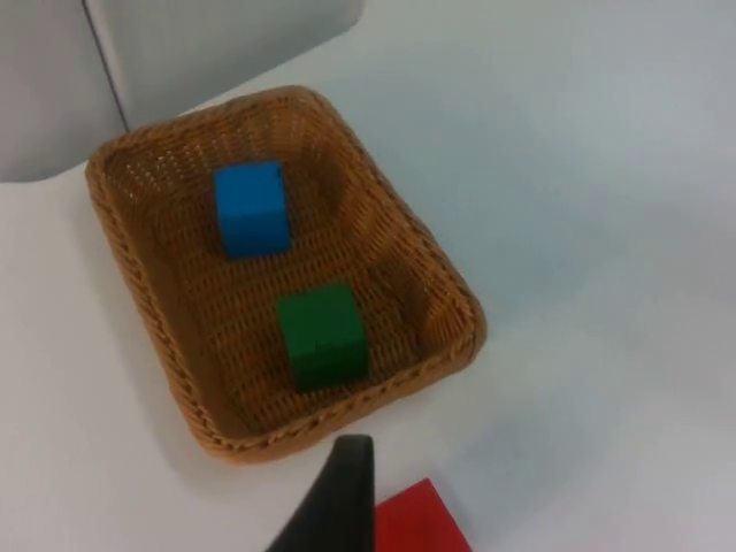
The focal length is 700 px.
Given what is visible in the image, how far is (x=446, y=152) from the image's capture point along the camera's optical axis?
0.633 m

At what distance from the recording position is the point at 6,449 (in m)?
0.466

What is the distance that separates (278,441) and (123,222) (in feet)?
0.662

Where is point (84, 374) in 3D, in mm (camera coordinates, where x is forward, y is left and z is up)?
(498, 202, -60)

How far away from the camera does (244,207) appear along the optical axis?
507 millimetres

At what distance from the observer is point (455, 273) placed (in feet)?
1.554

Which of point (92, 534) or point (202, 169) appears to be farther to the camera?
point (202, 169)

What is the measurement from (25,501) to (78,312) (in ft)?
0.466

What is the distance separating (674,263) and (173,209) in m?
0.403

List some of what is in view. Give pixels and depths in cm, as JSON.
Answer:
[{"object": "basket", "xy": [454, 288], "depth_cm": 46.5}, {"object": "red cube", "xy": [420, 523], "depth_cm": 39.5}]

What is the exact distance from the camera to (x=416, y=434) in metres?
0.476

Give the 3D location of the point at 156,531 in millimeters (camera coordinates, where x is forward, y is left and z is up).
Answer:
(437, 132, -149)

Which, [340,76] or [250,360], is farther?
[340,76]

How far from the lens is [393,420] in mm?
482

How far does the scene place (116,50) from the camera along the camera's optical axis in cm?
60.0

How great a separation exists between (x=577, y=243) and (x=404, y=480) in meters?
0.247

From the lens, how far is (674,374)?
0.506 m

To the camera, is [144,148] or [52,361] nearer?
[52,361]
